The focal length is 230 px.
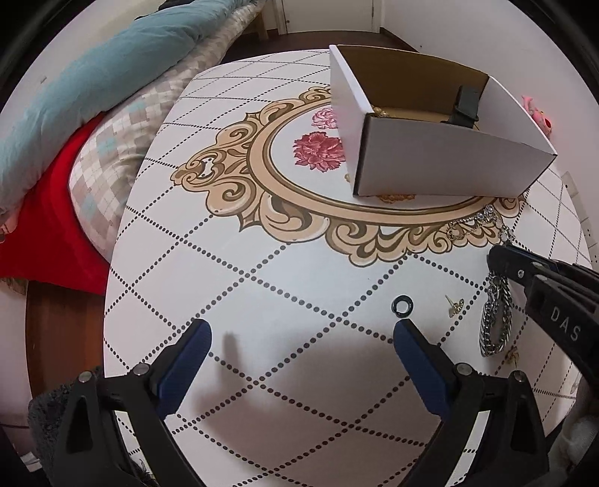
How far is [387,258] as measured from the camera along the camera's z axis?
0.141 m

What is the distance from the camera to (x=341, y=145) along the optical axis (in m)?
0.178

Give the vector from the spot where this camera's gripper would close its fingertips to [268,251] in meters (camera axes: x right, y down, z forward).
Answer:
(-0.021, -0.037, 0.019)

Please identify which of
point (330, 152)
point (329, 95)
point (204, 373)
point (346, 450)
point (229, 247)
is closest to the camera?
point (346, 450)

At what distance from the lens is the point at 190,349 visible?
87mm

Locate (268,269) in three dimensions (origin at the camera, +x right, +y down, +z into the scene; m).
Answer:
(-0.020, 0.009, 0.145)

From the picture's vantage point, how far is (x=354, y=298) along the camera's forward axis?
13.4cm

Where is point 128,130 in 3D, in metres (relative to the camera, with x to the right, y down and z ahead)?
(-0.247, -0.178, 0.221)

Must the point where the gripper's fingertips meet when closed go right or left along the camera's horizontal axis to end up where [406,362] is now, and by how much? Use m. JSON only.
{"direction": "right", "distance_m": 0.051}

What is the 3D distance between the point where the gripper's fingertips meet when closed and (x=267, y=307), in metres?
0.021

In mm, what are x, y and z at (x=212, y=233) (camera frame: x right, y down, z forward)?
(-65, -15, 158)

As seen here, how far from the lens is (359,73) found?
0.516 ft

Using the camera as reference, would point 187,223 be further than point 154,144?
No

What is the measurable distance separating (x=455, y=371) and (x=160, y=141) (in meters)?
0.320

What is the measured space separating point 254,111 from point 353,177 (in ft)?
0.475

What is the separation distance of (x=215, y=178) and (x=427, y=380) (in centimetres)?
19.7

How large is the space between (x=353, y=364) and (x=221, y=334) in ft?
0.273

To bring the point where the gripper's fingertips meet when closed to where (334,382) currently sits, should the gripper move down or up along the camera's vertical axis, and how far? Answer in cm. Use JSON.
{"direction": "down", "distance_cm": 3.9}

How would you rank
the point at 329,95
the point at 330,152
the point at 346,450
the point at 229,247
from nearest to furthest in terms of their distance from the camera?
1. the point at 346,450
2. the point at 229,247
3. the point at 330,152
4. the point at 329,95

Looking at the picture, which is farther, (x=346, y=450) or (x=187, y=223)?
(x=187, y=223)

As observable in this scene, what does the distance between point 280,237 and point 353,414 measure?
0.123 meters

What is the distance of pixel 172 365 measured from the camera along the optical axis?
0.070 m

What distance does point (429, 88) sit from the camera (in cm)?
16.0

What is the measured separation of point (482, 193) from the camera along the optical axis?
146 millimetres

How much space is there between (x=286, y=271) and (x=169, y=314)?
9.0 cm

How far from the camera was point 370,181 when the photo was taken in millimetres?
141

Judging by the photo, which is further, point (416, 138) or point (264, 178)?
point (264, 178)
